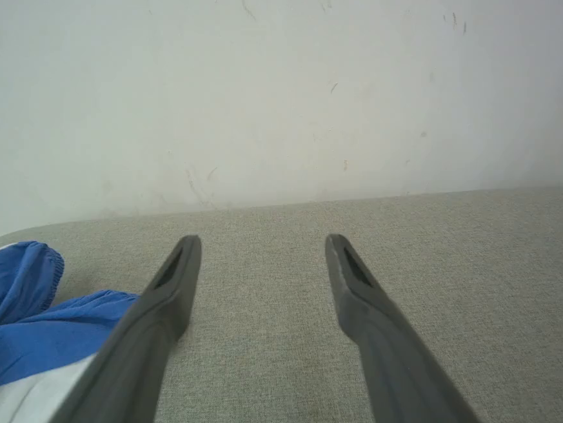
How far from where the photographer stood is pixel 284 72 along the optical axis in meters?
0.443

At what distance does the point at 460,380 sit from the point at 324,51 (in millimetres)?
403

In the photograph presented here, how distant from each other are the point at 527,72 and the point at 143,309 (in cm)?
62.0

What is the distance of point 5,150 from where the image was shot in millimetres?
473

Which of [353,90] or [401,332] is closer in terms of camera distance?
[401,332]

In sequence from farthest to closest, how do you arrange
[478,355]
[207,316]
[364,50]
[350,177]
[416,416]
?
1. [350,177]
2. [364,50]
3. [207,316]
4. [478,355]
5. [416,416]

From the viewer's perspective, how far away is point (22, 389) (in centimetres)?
20.2

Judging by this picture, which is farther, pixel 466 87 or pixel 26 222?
pixel 26 222

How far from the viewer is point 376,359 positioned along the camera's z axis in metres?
0.069

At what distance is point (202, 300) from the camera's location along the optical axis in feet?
0.907

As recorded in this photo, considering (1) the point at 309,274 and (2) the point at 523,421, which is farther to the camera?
(1) the point at 309,274

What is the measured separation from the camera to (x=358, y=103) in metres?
0.480

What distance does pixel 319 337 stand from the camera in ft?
0.782

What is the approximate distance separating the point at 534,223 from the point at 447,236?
100 mm

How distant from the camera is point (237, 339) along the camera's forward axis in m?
0.242

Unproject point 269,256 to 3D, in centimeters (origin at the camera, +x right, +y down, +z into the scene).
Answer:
(-1.3, 4.4, 31.8)

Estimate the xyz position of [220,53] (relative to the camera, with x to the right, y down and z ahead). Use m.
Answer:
(-0.084, -0.216, 0.419)

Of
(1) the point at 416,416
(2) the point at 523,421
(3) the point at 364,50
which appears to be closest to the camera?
(1) the point at 416,416

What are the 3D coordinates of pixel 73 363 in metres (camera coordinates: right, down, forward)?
(-0.142, 0.104, 0.213)

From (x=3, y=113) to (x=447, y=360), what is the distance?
2.027 ft

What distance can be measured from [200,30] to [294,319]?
1.224 feet

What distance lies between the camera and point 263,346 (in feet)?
0.772

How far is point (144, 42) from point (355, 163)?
0.368 metres
